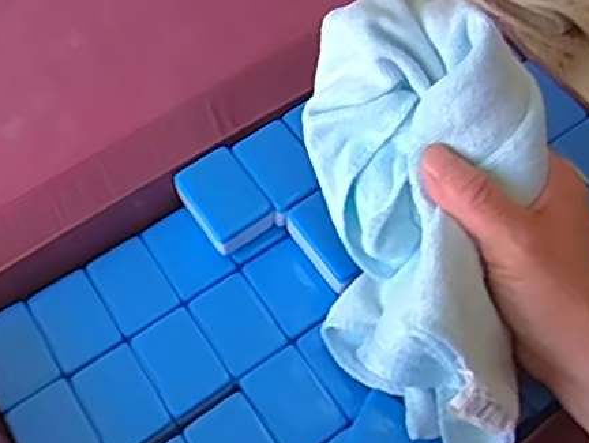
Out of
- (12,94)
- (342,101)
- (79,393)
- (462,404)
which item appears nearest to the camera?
(462,404)

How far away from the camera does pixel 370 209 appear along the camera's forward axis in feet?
1.22

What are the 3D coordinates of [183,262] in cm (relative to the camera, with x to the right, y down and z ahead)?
(-6.4, 2.2, 43.8)

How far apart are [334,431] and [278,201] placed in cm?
12.2

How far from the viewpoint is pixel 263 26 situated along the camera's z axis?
552 mm

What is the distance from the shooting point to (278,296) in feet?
1.42

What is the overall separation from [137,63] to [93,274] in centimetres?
18.3

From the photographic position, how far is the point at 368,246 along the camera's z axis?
1.217 ft

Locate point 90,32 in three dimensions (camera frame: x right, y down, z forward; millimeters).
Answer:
(-155, -144, 562)

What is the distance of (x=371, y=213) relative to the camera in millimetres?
370

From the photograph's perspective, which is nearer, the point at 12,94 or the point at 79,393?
the point at 79,393

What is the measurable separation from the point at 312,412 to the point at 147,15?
0.33 m

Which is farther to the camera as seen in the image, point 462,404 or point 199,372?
point 199,372

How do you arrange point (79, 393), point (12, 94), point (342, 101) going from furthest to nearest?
point (12, 94) → point (79, 393) → point (342, 101)

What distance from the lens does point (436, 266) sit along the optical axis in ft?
1.05

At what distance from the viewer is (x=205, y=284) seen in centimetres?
43.4

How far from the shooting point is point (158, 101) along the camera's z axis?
526 millimetres

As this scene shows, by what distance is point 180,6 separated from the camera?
1.878ft

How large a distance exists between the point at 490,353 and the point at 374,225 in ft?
0.25

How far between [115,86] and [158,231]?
143mm

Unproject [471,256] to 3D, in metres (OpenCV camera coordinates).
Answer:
(0.073, 0.014, 0.328)

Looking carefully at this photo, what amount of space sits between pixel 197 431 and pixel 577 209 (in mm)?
215

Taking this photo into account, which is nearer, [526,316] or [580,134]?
[526,316]
